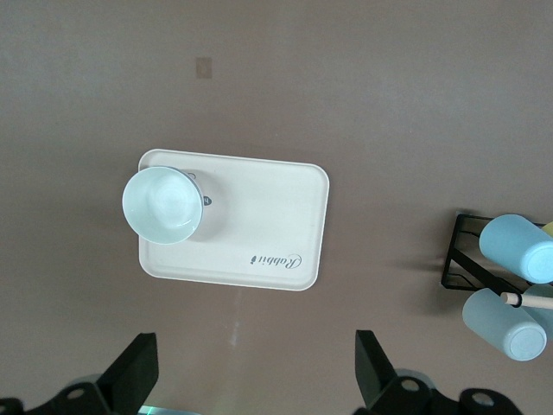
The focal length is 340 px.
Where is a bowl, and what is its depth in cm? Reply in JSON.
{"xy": [165, 206], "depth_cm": 53.7}
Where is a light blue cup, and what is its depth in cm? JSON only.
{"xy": [518, 249], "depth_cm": 41.8}
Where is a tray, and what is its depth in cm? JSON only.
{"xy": [269, 221], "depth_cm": 55.8}
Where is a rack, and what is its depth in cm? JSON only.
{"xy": [453, 258], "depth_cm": 54.8}
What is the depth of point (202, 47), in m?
0.496
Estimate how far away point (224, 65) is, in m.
0.502
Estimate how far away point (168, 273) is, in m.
0.582
